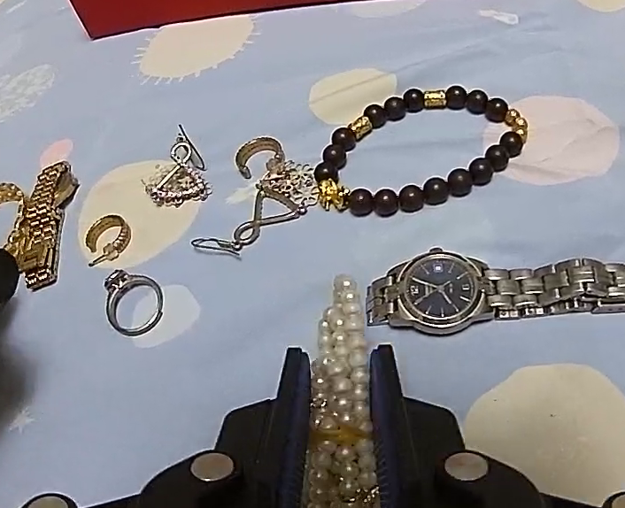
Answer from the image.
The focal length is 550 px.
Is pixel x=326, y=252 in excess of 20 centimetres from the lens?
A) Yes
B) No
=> B)
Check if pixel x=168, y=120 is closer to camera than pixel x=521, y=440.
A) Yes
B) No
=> B)
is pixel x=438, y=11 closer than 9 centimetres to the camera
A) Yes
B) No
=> B)
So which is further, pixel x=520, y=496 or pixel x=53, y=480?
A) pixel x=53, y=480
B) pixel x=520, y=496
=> A)
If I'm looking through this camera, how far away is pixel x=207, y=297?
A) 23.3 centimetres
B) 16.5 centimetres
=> B)
